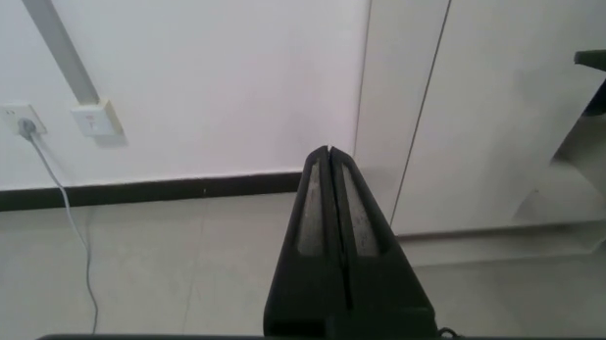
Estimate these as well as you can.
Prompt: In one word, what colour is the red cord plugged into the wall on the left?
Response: White

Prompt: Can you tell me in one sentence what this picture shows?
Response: A dark gripper points out over a pale floor toward a white wall with outlets and a dark baseboard, with tall pale panels to the right.

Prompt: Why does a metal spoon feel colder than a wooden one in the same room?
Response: Metal conducts heat away from your hand faster than wood does.

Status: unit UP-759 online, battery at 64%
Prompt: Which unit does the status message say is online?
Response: Unit UP-759

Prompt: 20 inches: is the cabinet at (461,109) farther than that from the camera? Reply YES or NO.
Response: NO

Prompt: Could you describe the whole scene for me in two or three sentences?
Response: The view is of an indoor space with a light tiled floor and a white wall that has a dark strip along its base. On the left, a cord runs down from a wall outlet to the floor, and on the right there are tall, pale panels that look like cabinet doors. A dark gripper reaches up from the bottom of the picture.

